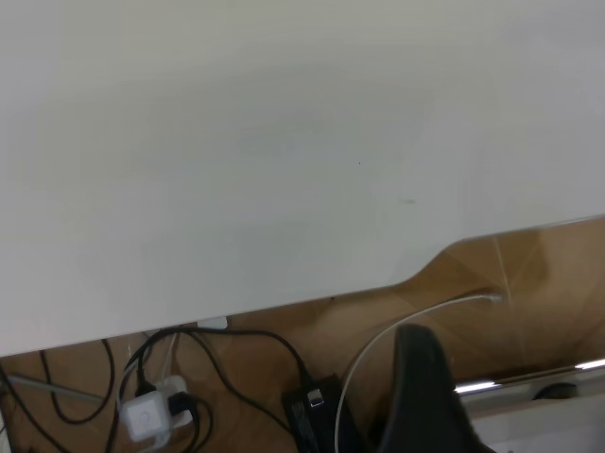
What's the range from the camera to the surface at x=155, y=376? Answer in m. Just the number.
1.28
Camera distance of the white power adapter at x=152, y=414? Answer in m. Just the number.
1.22
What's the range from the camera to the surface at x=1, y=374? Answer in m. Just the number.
1.27
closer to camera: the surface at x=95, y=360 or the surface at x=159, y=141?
surface at x=159, y=141
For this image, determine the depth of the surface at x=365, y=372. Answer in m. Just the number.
1.27
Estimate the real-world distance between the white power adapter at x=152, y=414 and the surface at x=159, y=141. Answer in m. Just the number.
0.92
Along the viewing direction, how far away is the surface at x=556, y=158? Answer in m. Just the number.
0.44
